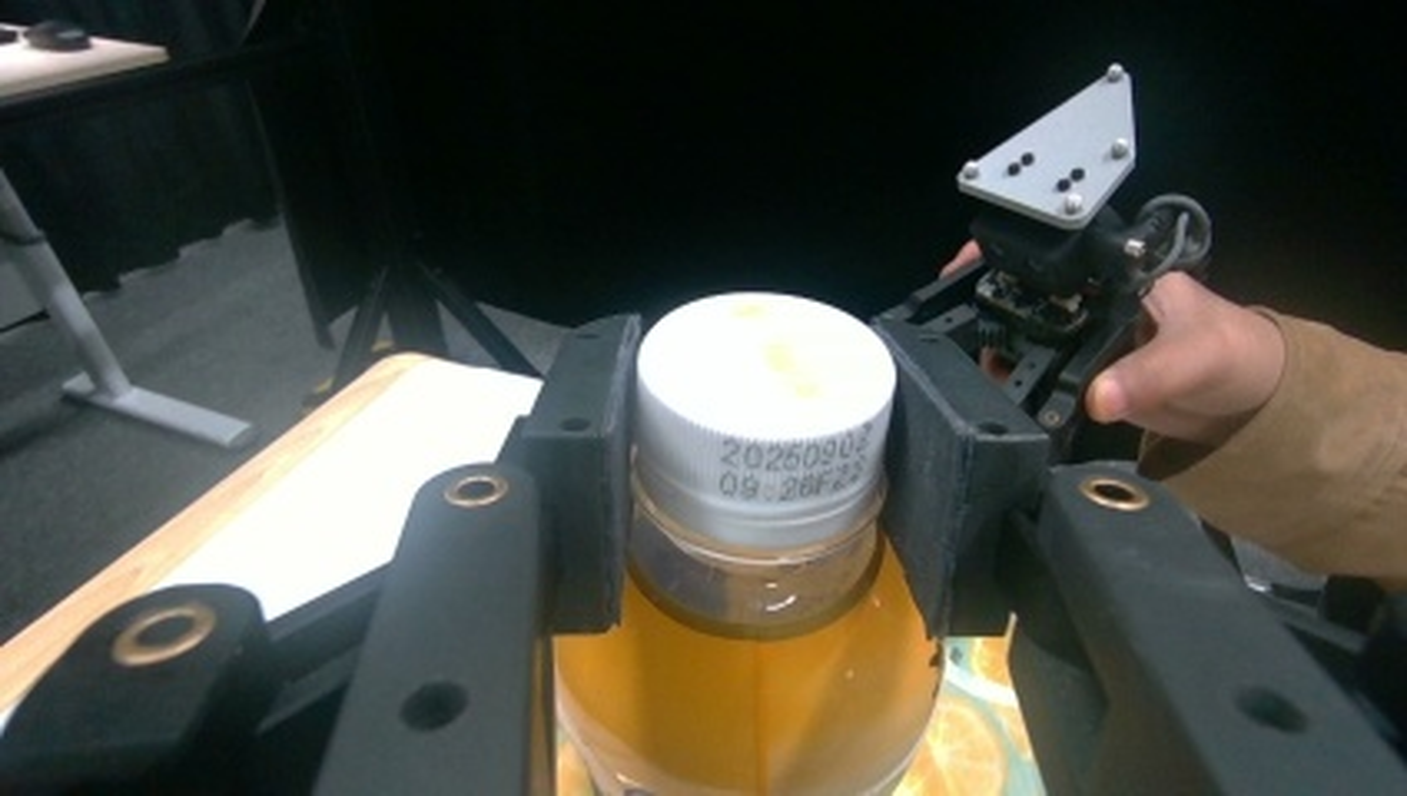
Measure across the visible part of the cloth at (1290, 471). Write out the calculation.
Physical size: about 9.6 cm
Endpoints: (1263, 546), (1339, 337)
Apparent size = sqrt((1339 - 1263)^2 + (546 - 337)^2) = 222 px
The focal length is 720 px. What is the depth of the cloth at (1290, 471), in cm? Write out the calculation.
Distance from the camera = focal length * physical size / apparent size = 720 * 9.6 / 222 = 31.1 cm
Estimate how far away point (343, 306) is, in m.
1.452
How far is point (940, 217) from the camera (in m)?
1.164
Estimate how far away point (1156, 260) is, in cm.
26.0
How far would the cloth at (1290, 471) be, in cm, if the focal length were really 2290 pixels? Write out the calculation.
Distance from the camera = focal length * physical size / apparent size = 2290 * 9.6 / 222 = 99.0 cm
